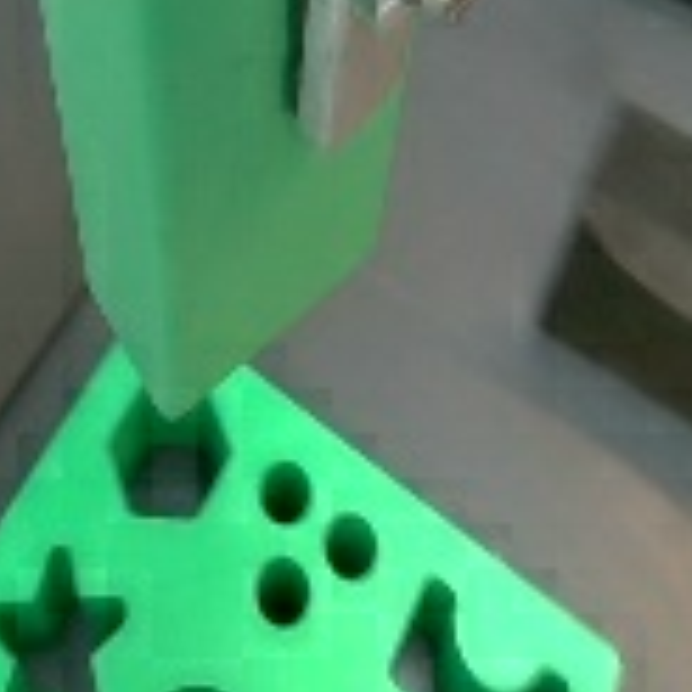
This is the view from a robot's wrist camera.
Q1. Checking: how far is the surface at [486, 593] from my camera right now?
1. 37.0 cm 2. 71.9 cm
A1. 1.

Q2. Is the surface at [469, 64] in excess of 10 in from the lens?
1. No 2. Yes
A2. 2.

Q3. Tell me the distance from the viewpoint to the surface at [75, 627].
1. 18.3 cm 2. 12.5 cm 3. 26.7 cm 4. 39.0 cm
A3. 4.

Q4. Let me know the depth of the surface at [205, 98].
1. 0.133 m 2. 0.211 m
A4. 1.

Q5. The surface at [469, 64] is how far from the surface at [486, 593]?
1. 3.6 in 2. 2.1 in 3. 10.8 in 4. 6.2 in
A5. 3.

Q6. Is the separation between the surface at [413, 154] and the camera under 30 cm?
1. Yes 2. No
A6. 2.

